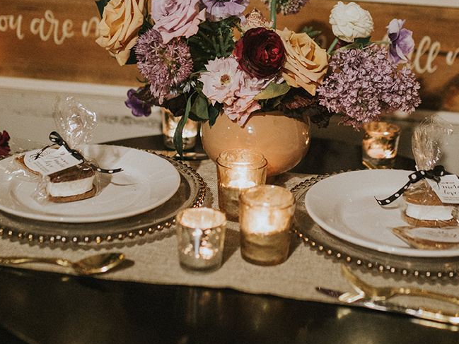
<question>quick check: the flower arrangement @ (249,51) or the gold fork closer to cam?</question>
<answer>gold fork</answer>
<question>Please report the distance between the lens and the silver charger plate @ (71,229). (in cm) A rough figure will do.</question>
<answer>92</answer>
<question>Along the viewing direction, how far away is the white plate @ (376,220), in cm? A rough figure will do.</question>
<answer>100</answer>
